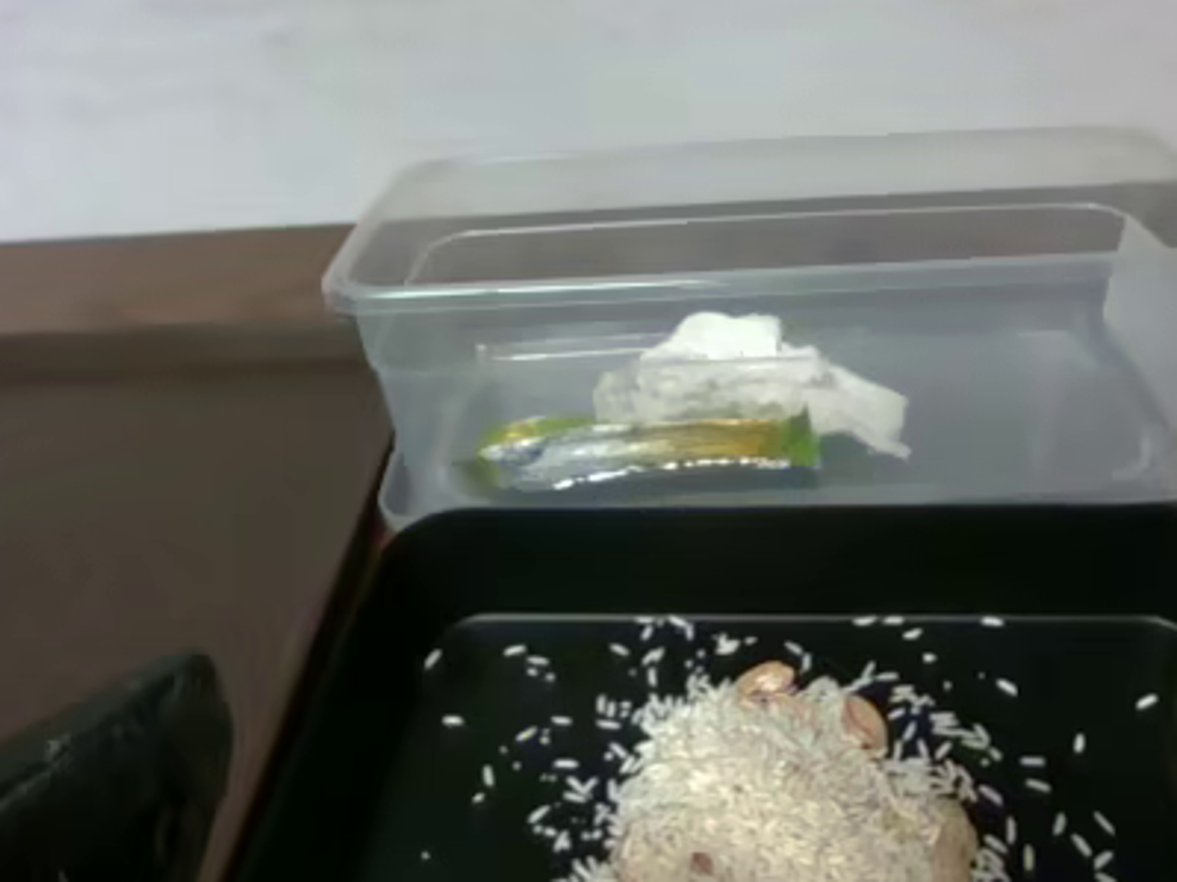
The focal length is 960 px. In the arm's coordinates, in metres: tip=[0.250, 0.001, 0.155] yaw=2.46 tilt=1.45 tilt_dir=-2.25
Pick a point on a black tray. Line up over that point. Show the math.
Black tray: at (494, 579)
Spot straight below the gripper: below the image
Error right in the image ≈ -0.074 m
Error up in the image ≈ 0.178 m
Image right, in the arm's axes = (cos(yaw), sin(yaw)) = (cos(2.46), sin(2.46)) = (-0.777, 0.630)
Image up, in the arm's axes = (-sin(yaw), cos(yaw)) = (-0.630, -0.777)
Move = error right × image right + error up × image up = -0.074 × (-0.777, 0.630) + 0.178 × (-0.630, -0.777) = (-0.055, -0.185) m
New position = tip + move = (0.250, 0.001) + (-0.055, -0.185) = (0.195, -0.184) m
Distance to move = √((-0.055)² + (-0.185)²) = 0.193 m
Lined up before moving (within 0.02 m)? 0.193 ≥ 0.02, so no
